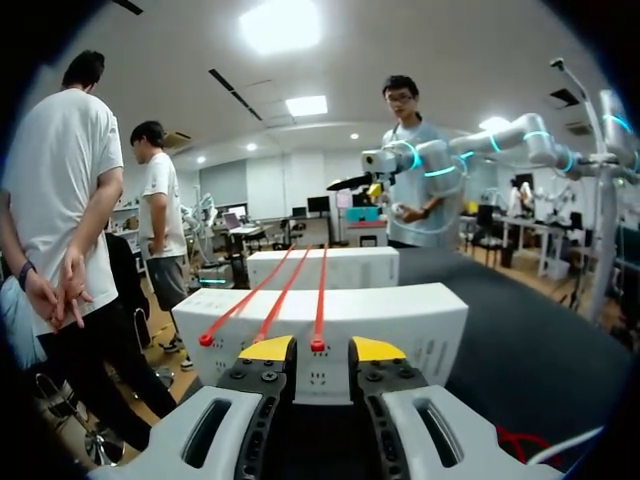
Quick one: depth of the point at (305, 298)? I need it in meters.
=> 0.20 meters.
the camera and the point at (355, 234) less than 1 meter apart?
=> No.
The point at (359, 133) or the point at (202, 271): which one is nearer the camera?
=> The point at (202, 271).
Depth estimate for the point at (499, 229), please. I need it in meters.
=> 2.62 meters.
